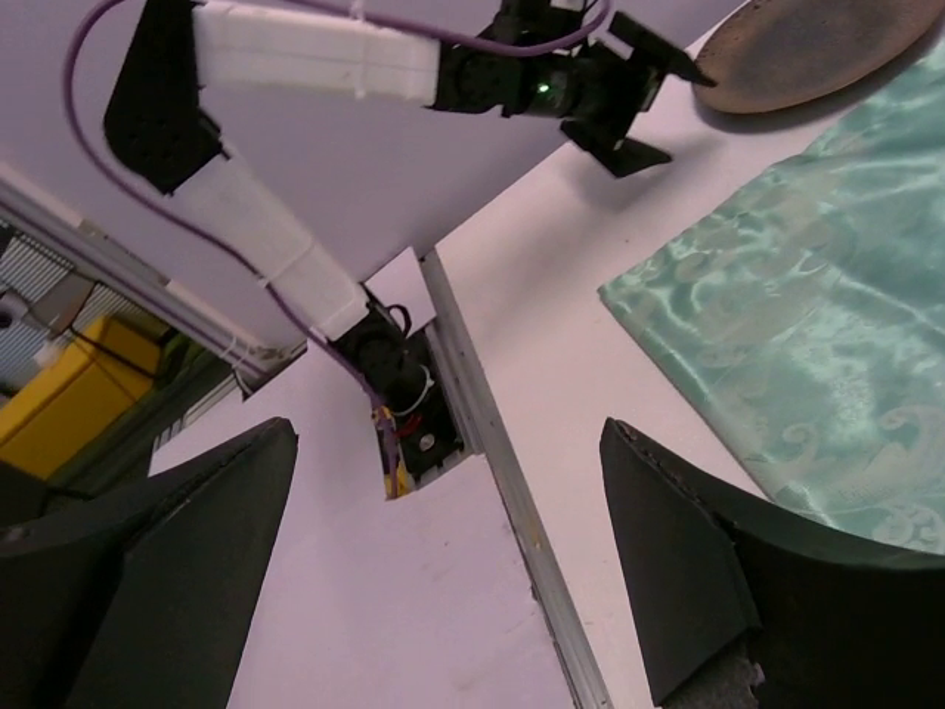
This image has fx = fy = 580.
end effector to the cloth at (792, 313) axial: 24.3 cm
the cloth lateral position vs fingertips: Right 26.2 cm
